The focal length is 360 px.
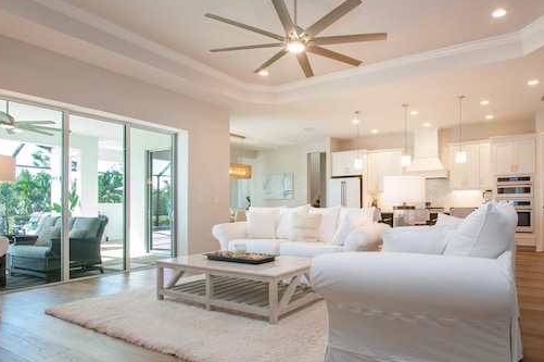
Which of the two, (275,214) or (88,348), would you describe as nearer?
(88,348)

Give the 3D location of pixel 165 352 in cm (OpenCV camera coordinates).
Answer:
(-66, 108, 229)

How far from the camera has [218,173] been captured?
21.3 feet

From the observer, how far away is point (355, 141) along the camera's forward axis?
9864 millimetres

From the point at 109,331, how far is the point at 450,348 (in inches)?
90.6

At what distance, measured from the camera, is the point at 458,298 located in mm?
1368

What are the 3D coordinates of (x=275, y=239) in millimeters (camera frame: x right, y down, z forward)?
(54, 814, 4963)

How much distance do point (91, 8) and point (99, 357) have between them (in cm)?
340

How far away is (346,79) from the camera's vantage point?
18.0ft

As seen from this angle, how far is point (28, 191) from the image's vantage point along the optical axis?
14.3 feet

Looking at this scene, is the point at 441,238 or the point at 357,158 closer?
the point at 441,238

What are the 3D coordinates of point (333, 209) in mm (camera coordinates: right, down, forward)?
(858, 389, 4875)

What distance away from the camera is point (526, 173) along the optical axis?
22.2ft

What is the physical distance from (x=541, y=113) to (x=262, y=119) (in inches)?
213

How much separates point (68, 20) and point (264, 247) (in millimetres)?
3295

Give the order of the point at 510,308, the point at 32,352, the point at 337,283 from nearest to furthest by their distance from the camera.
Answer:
the point at 510,308
the point at 337,283
the point at 32,352

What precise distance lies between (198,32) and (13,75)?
1996 mm

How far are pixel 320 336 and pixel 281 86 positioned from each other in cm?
459

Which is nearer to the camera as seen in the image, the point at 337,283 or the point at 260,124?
the point at 337,283

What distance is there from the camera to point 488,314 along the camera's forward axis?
4.39 feet

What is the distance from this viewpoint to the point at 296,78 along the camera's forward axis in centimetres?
581

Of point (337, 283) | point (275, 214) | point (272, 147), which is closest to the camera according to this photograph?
point (337, 283)

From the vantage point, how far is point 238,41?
14.9 ft
